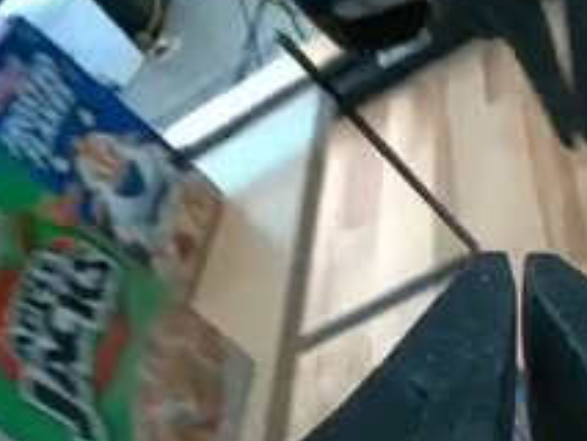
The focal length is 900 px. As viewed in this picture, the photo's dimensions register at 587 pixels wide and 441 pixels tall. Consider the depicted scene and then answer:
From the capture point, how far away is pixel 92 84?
39.3 cm

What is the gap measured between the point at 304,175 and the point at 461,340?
31.5cm

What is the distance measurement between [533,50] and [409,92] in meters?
0.41

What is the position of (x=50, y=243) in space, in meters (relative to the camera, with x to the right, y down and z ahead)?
(-0.068, 0.006, 0.272)

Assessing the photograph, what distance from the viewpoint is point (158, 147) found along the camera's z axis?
0.41m

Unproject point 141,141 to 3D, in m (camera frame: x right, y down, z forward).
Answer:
(-0.064, -0.035, 0.401)

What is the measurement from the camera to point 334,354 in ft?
1.80

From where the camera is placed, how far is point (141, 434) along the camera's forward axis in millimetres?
273

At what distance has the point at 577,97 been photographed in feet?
0.91

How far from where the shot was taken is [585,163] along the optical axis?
0.50 meters

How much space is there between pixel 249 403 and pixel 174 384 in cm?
3.2

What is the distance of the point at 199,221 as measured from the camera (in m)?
0.41

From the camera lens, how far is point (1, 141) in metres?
0.35

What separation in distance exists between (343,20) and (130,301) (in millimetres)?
135

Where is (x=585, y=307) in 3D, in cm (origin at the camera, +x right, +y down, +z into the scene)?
(2.9, 0.9, 8.6)

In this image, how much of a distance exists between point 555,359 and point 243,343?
10.25 inches

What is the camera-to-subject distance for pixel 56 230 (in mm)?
276

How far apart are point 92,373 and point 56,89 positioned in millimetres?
153
